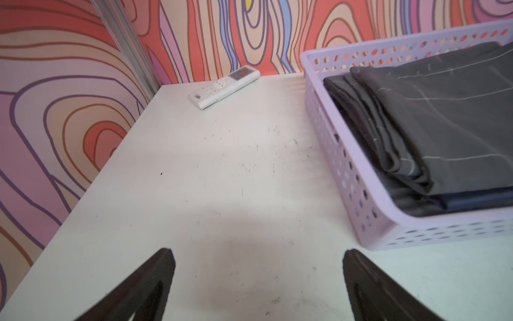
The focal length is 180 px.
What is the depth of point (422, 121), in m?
0.18
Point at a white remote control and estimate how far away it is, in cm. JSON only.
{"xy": [224, 86], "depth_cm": 37.2}
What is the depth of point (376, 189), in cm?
12.2
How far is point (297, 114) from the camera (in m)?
0.31
